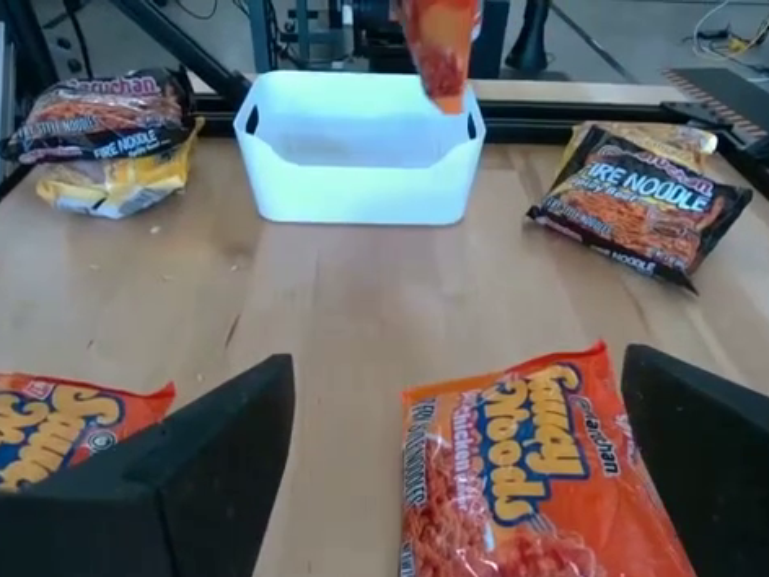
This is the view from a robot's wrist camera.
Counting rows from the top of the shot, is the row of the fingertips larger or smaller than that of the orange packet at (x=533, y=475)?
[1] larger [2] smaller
2

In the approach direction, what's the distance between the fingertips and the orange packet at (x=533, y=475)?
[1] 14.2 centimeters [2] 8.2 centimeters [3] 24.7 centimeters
2

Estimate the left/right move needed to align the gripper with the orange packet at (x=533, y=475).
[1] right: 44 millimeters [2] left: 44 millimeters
1

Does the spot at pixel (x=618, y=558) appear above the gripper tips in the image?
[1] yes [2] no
2

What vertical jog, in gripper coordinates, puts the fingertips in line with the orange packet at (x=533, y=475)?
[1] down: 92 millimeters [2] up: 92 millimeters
1

